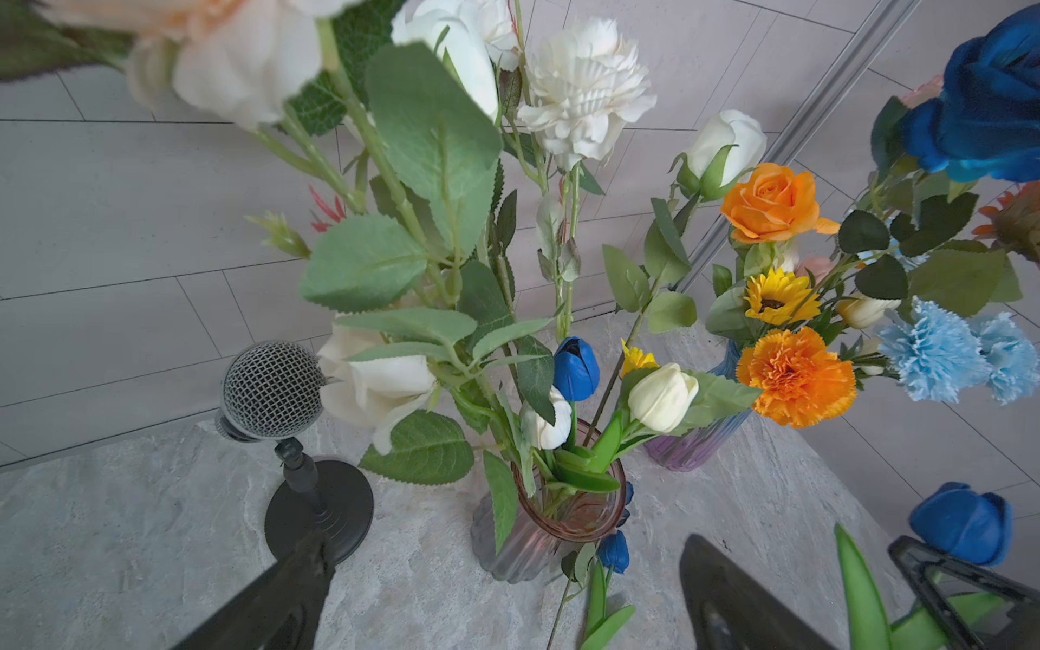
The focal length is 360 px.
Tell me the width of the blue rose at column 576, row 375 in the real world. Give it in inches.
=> 1.1 inches wide.
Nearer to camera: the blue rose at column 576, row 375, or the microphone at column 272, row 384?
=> The microphone is nearer.
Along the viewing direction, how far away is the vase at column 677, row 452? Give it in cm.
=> The camera is 53.4 centimeters from the vase at column 677, row 452.
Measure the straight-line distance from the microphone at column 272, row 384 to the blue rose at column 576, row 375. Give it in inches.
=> Somewhere around 6.7 inches.
